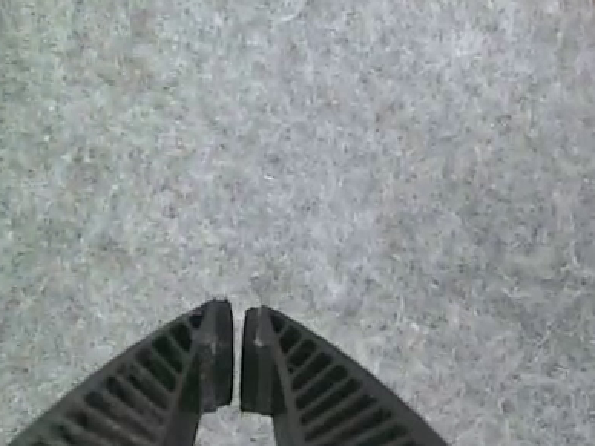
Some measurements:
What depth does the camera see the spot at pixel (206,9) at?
around 9.7 inches

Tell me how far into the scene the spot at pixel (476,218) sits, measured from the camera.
around 10.1 inches

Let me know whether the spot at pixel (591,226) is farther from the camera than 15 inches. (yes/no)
no

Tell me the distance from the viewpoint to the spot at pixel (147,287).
around 10.0 inches

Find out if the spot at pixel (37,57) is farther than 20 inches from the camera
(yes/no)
no

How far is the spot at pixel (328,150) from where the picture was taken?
around 9.9 inches

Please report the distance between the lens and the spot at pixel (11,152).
around 9.7 inches

